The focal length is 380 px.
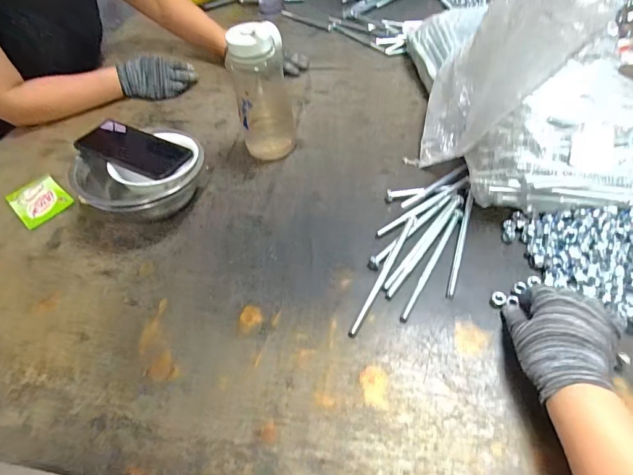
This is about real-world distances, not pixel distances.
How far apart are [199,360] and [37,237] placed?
0.367 metres

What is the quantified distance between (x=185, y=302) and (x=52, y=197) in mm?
353

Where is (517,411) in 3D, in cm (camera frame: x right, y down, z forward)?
(20.5, 17.8, 38.4)

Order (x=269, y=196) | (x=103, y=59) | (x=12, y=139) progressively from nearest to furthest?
1. (x=269, y=196)
2. (x=12, y=139)
3. (x=103, y=59)

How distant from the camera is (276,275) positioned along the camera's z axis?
20.05 inches

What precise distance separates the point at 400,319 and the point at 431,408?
104mm

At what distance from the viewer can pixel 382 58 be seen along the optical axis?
0.860 metres

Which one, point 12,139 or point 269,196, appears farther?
point 12,139

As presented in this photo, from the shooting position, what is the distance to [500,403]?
1.275 feet

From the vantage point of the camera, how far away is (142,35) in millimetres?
1009

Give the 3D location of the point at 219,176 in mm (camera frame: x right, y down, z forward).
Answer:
(-170, -107, 656)

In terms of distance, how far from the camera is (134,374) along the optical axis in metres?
0.441

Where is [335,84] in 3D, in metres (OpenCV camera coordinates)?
(0.042, -0.328, 0.808)

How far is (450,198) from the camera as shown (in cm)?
55.9

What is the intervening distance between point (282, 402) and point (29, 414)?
11.26 inches

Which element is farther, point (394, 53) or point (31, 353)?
point (394, 53)

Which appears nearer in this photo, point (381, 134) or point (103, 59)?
point (381, 134)

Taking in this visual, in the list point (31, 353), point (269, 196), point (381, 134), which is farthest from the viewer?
point (381, 134)

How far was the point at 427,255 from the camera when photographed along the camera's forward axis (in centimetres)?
50.5

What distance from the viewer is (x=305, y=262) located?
0.520m

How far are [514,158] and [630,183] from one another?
0.140 metres

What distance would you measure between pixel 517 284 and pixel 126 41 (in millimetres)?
1088

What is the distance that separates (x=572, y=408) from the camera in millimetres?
321
